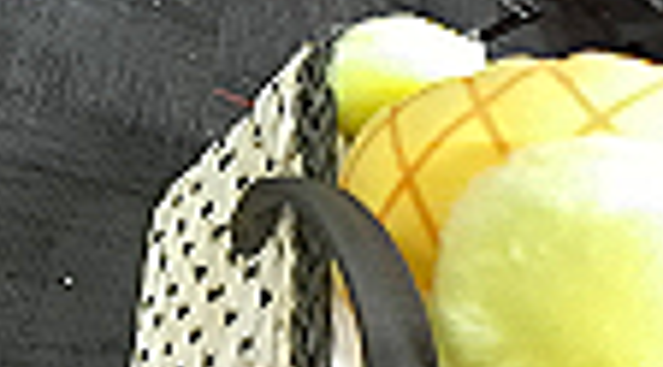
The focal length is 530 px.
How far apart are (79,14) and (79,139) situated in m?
0.161

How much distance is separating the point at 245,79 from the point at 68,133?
0.270m

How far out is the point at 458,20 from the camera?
1130 mm

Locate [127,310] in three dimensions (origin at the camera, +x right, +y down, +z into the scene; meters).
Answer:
(-0.237, 0.148, 0.588)

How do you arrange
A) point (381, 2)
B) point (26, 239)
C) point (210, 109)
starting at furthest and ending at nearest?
point (381, 2) → point (210, 109) → point (26, 239)

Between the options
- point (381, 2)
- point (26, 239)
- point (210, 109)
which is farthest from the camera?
point (381, 2)

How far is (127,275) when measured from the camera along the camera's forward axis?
59.8 cm

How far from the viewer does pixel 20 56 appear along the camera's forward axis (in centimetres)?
58.5

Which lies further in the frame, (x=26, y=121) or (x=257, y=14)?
(x=257, y=14)

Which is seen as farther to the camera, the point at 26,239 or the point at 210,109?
the point at 210,109

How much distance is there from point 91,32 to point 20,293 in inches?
12.94

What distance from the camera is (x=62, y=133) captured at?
59.3 centimetres

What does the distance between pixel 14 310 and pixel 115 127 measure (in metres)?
0.244

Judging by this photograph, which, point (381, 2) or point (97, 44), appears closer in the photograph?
point (97, 44)

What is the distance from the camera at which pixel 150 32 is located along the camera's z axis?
697mm

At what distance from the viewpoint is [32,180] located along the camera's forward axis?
0.560 meters

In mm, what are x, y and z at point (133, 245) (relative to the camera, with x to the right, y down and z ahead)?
(-237, 74, 612)

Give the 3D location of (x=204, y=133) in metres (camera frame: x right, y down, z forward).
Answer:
(-0.173, -0.068, 0.711)

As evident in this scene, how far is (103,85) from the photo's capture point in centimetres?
63.8

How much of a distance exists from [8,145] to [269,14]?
43.6 centimetres

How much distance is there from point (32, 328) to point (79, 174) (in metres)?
0.180

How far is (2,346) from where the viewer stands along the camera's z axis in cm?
50.1

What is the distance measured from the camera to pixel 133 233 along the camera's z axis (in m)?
0.616
